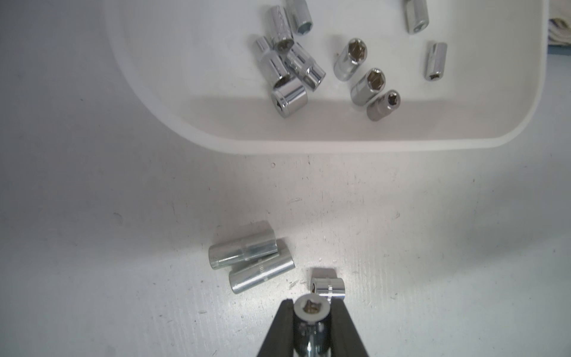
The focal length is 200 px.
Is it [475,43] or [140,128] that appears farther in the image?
[475,43]

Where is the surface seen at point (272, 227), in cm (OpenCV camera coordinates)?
(-2.1, 3.0, 16.1)

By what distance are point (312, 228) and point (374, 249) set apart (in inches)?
2.44

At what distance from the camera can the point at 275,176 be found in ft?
0.527

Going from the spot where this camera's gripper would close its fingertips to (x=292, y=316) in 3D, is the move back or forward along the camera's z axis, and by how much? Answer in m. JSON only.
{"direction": "back", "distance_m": 0.018}

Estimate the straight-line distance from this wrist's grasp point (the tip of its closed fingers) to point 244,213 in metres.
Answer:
0.081

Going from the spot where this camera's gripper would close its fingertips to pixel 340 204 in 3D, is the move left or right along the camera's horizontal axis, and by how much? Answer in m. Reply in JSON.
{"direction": "right", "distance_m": 0.037}

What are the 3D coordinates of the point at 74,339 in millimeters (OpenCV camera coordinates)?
(-154, 96, 136)

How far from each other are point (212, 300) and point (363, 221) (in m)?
0.138

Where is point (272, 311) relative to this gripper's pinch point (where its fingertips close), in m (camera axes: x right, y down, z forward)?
(-0.022, 0.045, 0.069)

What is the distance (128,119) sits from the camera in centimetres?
13.7

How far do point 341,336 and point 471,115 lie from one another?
0.207m

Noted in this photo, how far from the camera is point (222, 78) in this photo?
0.149 meters

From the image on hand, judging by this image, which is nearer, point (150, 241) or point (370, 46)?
point (150, 241)

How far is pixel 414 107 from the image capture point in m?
0.189

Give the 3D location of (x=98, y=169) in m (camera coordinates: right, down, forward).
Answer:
(-0.135, -0.012, 0.134)

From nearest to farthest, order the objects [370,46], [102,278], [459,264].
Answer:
[102,278] < [370,46] < [459,264]

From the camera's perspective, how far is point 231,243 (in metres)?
0.147

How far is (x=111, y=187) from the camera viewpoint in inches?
5.37

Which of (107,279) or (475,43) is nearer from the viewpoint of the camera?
(107,279)

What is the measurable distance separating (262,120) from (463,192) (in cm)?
20.6

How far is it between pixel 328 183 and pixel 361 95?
0.074 m

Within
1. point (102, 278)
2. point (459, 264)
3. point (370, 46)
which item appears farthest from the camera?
point (459, 264)

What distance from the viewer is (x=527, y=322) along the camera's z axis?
0.227m

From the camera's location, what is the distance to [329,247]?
0.173 m

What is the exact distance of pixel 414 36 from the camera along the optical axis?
0.185 meters

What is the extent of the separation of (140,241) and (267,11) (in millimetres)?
187
